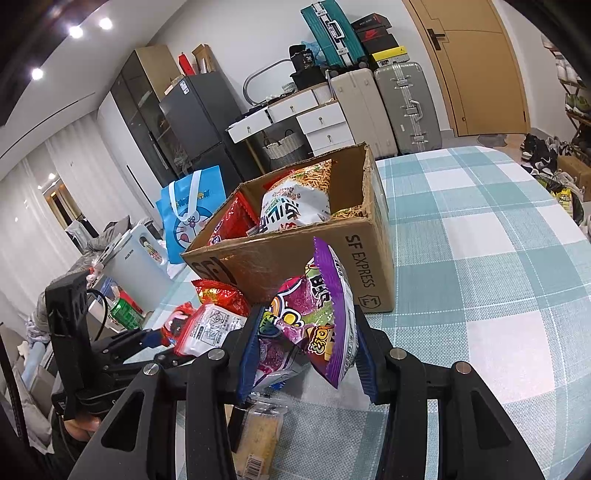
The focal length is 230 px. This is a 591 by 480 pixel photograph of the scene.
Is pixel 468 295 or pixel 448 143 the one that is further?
pixel 448 143

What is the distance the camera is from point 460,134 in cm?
164.2

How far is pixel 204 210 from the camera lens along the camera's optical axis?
634 mm

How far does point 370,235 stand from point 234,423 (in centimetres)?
19.2

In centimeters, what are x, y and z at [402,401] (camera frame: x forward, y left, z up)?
(5.3, -2.8, -4.3)

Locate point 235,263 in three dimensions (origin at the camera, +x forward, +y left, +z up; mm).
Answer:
(208, 67, -8)

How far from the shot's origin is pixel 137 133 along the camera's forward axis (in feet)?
7.173

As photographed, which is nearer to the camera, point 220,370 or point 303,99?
point 220,370

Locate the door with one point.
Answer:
(476, 70)

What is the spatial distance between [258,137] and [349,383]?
7.796 feet

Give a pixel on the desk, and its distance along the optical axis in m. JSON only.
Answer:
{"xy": [498, 266], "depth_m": 0.173}

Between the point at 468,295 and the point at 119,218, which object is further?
the point at 119,218

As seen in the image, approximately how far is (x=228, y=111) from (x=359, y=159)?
2380 millimetres

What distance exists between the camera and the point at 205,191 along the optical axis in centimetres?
62.6

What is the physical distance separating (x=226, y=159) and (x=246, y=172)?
0.270 m

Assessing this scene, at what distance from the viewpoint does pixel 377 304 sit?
0.640 feet

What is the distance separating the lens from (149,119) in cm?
200.8

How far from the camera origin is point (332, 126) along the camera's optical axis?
66.55 inches

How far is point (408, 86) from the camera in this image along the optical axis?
1188mm
